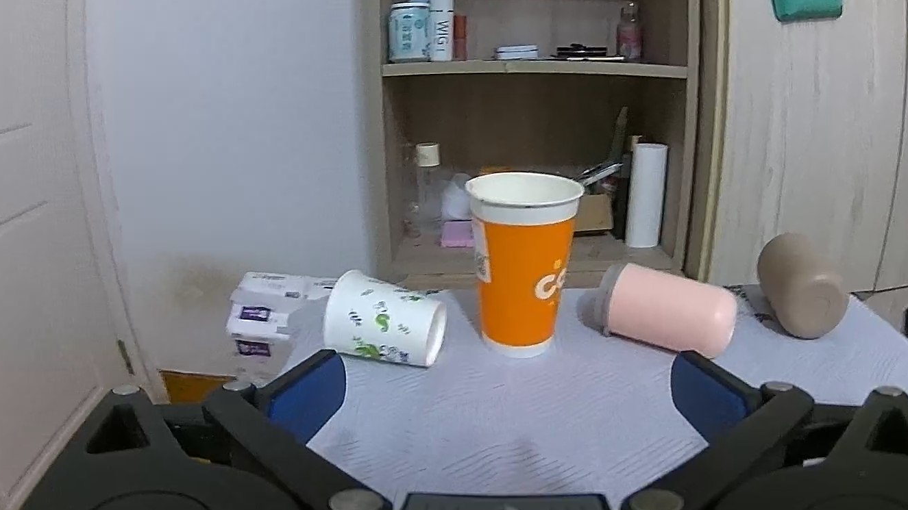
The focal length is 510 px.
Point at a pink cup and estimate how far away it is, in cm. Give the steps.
Location: (665, 317)
Opposite edges: (650, 346), (669, 273)
Size in pixels = √((669 − 650)² + (346 − 273)²) = 75 px
True size ≈ 6.2 cm
Depth = focal length × true size / size in pixels = 510 × 6.2 / 75 = 42.2 cm
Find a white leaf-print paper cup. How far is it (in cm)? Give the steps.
Location: (384, 320)
Opposite edges: (372, 359), (397, 286)
Size in pixels = √((397 − 372)² + (359 − 286)²) = 77 px
True size ≈ 5.9 cm
Depth = focal length × true size / size in pixels = 510 × 5.9 / 77 = 39.1 cm
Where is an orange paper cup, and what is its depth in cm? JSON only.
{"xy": [524, 265], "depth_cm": 36.7}
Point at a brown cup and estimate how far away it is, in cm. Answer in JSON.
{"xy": [802, 296], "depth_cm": 39.7}
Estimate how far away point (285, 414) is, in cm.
10.5
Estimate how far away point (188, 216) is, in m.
1.109
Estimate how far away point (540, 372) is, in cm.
38.3
